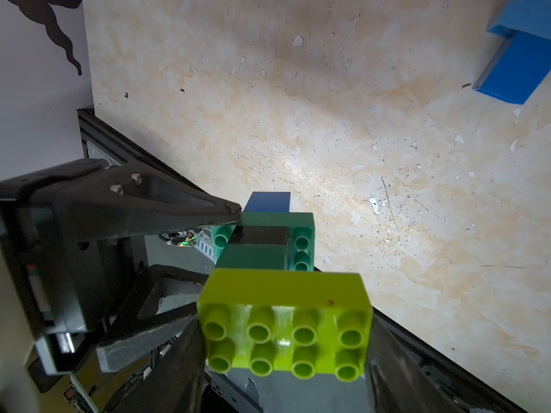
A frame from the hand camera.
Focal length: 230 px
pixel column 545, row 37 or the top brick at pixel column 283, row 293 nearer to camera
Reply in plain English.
The nearer one is the top brick at pixel column 283, row 293.
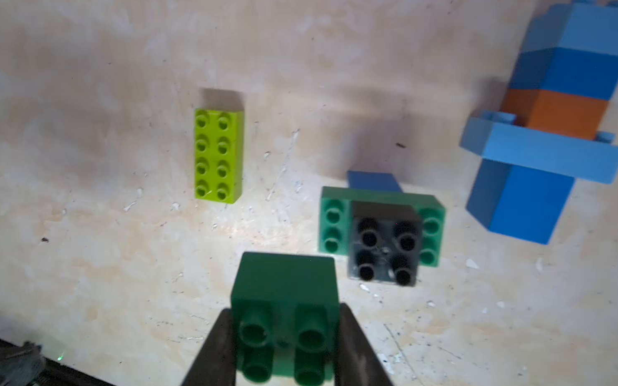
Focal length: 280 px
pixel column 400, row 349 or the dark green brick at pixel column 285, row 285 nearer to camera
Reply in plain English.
The nearer one is the dark green brick at pixel column 285, row 285.
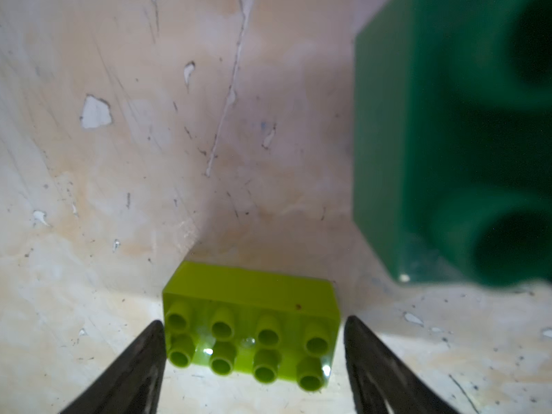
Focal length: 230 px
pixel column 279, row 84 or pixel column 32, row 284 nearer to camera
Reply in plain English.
The nearer one is pixel column 279, row 84.
